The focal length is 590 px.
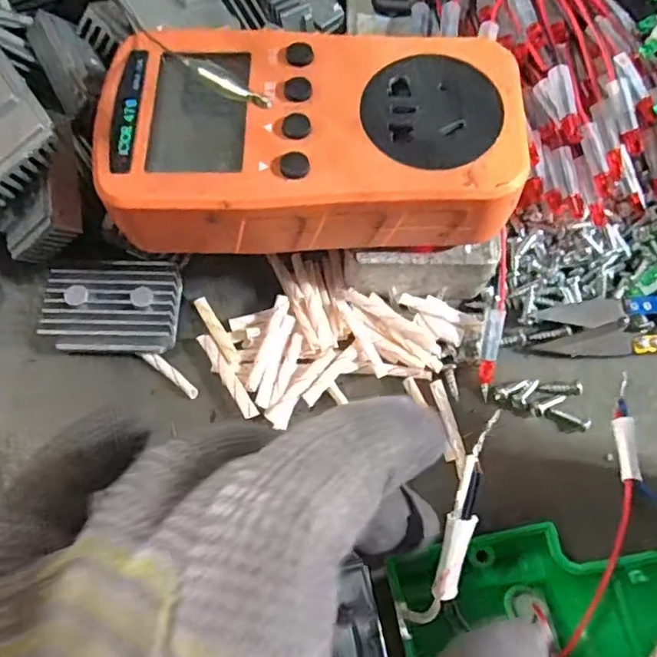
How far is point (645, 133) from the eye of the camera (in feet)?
0.72

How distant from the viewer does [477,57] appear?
18.3 centimetres

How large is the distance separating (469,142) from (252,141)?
63mm

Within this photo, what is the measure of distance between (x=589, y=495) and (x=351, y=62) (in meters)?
0.16

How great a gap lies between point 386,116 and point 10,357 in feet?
0.52

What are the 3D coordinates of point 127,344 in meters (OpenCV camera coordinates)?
(-0.073, 0.006, 0.214)

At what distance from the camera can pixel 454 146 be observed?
0.566ft

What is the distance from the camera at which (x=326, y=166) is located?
170mm

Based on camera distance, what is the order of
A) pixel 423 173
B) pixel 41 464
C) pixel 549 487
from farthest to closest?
1. pixel 549 487
2. pixel 423 173
3. pixel 41 464

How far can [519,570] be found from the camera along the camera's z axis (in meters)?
0.18

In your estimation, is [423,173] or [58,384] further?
[58,384]

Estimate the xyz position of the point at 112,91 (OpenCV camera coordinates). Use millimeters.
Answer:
(-66, -73, 182)

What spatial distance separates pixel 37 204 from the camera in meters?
0.20

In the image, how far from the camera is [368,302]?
218 mm

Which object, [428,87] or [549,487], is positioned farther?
[549,487]

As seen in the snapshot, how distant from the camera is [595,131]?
21.0 centimetres

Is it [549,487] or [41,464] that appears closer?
[41,464]

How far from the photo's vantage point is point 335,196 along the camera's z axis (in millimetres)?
169

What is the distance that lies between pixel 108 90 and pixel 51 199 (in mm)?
40

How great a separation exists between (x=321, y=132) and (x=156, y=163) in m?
0.05

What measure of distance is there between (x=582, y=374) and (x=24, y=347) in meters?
0.21

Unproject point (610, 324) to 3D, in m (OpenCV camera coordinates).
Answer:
(0.105, -0.002, 0.220)

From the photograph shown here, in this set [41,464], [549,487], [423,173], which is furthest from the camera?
[549,487]
